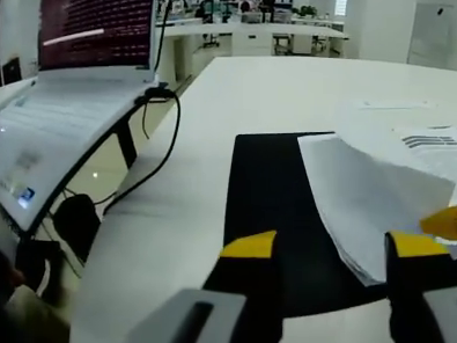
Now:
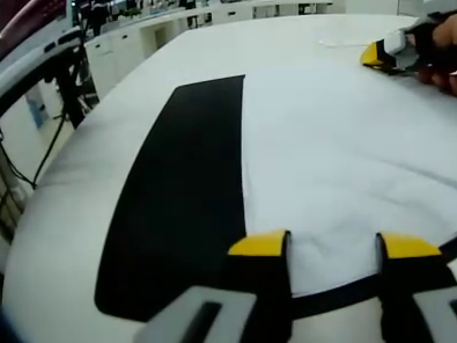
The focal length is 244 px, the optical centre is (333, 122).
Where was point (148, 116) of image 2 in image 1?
[220, 163]
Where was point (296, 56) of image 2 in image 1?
[334, 117]
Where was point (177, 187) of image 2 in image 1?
[275, 231]
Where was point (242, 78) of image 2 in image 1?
[296, 137]
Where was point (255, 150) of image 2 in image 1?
[326, 207]
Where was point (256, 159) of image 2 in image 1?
[329, 215]
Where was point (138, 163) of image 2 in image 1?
[231, 209]
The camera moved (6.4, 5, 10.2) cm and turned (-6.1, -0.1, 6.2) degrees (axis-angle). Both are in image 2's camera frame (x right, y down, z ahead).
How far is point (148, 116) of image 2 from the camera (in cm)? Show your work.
Same point in image 1: (220, 163)
Lens distortion: too large to triangulate
Depth ~ 23.3 cm
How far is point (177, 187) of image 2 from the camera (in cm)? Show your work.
Same point in image 1: (275, 231)
Lens distortion: too large to triangulate
Depth ~ 14.7 cm
